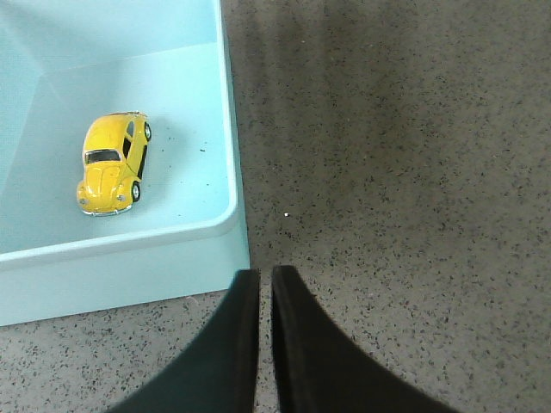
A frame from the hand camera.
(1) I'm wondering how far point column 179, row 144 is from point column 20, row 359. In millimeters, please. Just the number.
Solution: 208
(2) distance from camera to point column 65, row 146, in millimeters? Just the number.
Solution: 414
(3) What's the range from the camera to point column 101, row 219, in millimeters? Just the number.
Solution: 359
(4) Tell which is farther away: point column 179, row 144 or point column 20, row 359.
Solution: point column 179, row 144
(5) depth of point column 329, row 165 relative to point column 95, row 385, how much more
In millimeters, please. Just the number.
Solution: 82
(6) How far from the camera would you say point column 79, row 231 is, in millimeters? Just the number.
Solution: 354
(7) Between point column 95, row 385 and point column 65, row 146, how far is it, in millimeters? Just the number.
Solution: 233
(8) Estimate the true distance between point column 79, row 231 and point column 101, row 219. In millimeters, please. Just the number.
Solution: 19
